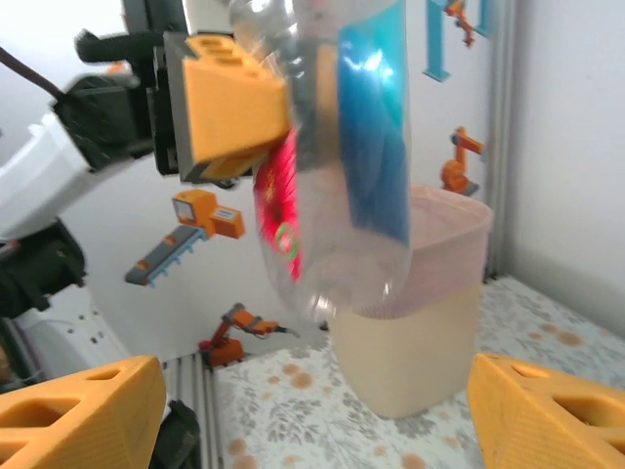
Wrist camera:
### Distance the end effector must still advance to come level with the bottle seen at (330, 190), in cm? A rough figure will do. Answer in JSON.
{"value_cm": 5}

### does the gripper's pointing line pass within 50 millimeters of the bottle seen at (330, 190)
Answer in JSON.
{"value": true}

